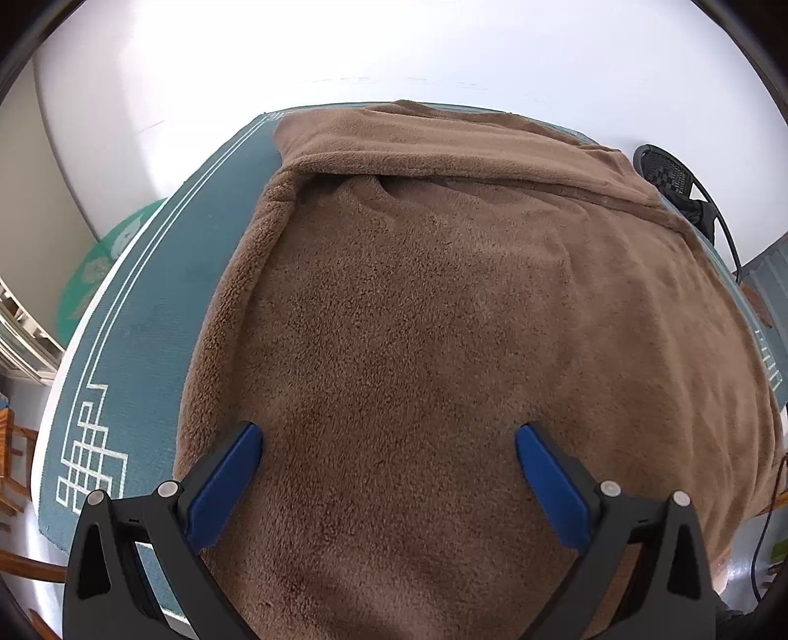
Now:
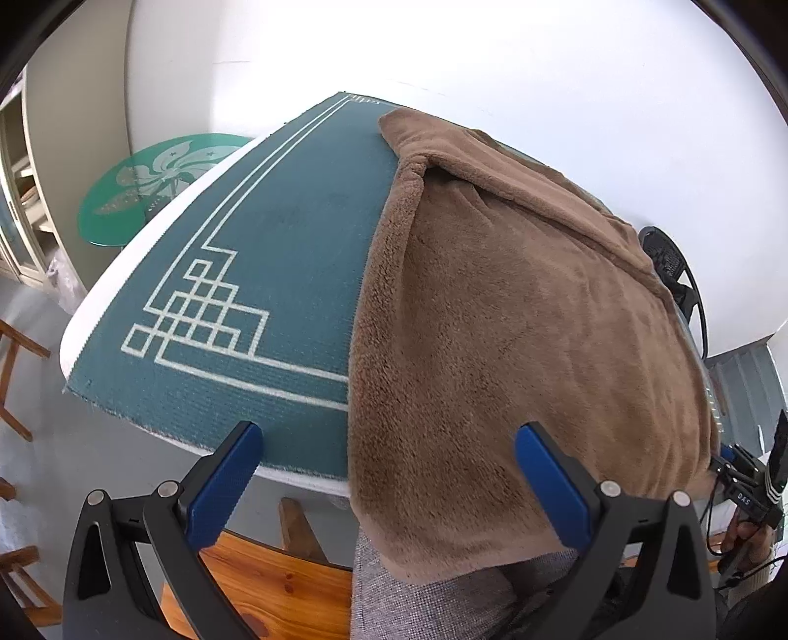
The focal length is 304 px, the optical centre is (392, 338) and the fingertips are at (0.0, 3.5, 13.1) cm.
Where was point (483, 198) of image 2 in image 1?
[389, 188]
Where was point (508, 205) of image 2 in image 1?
[434, 182]
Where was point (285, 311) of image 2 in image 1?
[138, 450]
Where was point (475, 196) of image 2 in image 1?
[374, 190]
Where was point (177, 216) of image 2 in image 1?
[75, 351]
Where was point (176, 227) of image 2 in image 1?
[74, 365]
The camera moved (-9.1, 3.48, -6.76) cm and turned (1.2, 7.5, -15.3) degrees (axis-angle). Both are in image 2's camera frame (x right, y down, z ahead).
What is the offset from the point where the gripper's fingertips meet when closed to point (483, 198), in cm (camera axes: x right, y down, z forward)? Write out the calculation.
In image 1: (389, 188)
Lens distortion: too large to triangulate
Estimated depth: about 27.2 cm
Right of the camera: about 9.1 cm
Down from the camera: about -14.0 cm
From the fingertips = (right, down, depth) - fingertips = (9.1, -14.0, 27.2) - (0.0, 3.5, 13.1) = (9.1, -17.5, 14.1) cm
Between the fingers? no
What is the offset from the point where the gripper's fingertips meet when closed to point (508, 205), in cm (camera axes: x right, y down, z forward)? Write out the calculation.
In image 1: (434, 182)
Lens distortion: too large to triangulate
Estimated depth: about 28.6 cm
Right of the camera: about 12.4 cm
Down from the camera: about -14.3 cm
From the fingertips = (right, down, depth) - fingertips = (12.4, -14.3, 28.6) - (0.0, 3.5, 13.1) = (12.4, -17.8, 15.5) cm
Between the fingers? no
